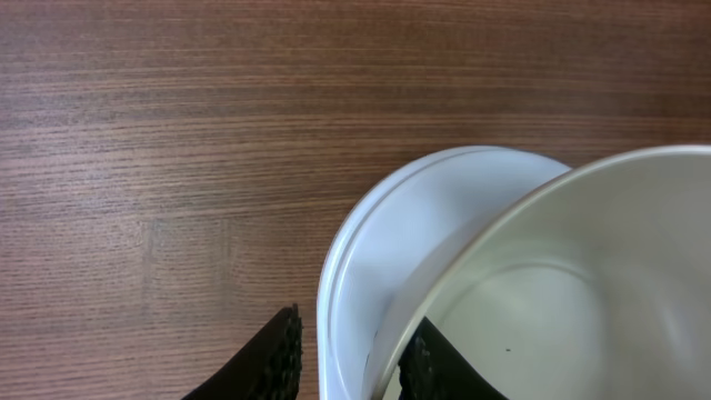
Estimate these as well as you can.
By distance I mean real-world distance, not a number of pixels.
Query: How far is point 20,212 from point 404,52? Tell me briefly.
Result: Straight line: 195 mm.
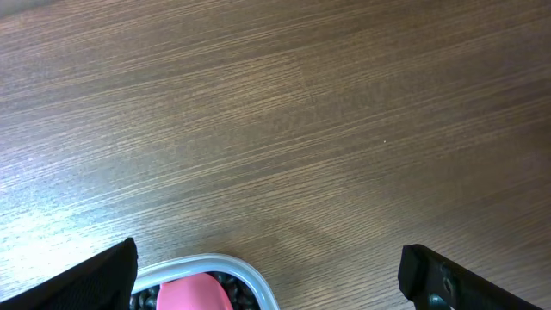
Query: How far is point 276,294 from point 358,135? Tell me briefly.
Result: Straight line: 168 mm.
